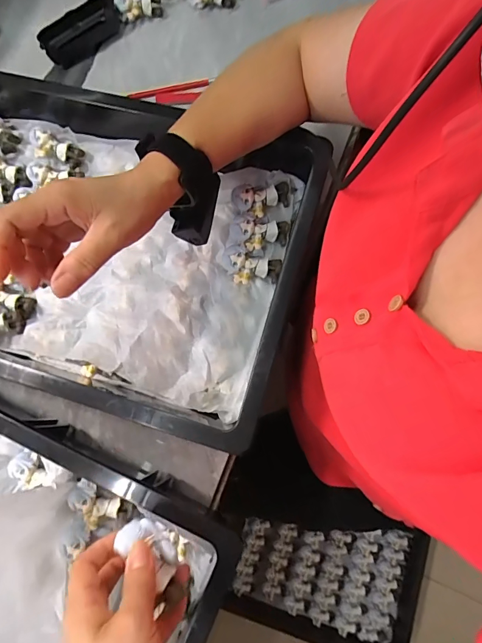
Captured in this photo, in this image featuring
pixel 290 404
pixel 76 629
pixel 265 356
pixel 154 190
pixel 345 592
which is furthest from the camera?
pixel 345 592

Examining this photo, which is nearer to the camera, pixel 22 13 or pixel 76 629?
pixel 76 629

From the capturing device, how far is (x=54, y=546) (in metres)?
0.35

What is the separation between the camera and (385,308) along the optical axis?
252mm

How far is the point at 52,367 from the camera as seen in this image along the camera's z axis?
0.41 metres

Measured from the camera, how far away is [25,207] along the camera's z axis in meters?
0.25

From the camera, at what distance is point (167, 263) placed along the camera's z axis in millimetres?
426

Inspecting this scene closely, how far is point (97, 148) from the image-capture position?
17.56 inches

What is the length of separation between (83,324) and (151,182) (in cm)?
19.7

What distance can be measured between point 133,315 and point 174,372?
0.08 meters

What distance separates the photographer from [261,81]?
31.2 cm

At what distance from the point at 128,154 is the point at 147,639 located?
436mm

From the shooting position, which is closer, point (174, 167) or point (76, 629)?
point (76, 629)

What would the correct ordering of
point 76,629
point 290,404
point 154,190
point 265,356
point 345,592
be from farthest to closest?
point 345,592
point 290,404
point 265,356
point 154,190
point 76,629

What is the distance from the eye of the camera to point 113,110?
403 millimetres

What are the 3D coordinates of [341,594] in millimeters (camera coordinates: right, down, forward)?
(246, 666, 932)

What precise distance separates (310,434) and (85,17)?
0.59m

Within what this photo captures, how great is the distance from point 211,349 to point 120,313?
11.0 cm

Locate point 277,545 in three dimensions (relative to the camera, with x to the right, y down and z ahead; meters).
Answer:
(0.090, 0.560, 0.954)

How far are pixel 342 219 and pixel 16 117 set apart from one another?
0.42 meters

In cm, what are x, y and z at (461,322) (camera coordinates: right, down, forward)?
(12.7, 0.1, 21.9)

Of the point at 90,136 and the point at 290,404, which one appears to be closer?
the point at 90,136

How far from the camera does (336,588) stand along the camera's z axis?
3.063ft
